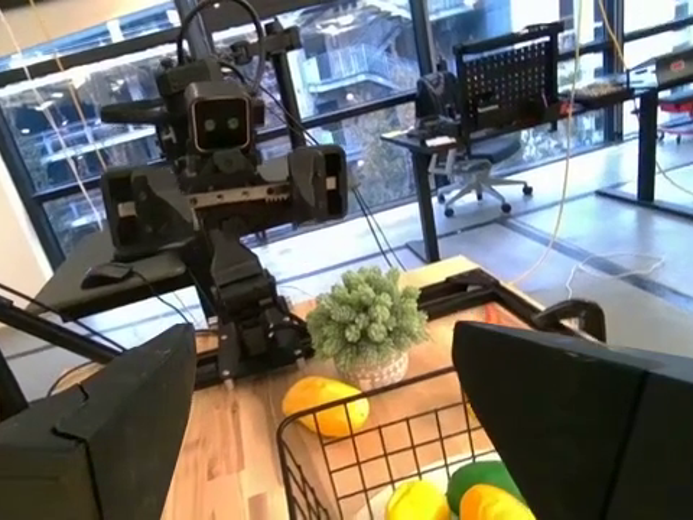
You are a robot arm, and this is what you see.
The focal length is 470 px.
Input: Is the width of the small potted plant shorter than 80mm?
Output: No.
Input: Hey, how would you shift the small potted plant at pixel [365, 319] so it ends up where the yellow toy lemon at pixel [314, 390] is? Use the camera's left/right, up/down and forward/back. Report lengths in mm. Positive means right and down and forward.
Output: (-59, 81, 1)
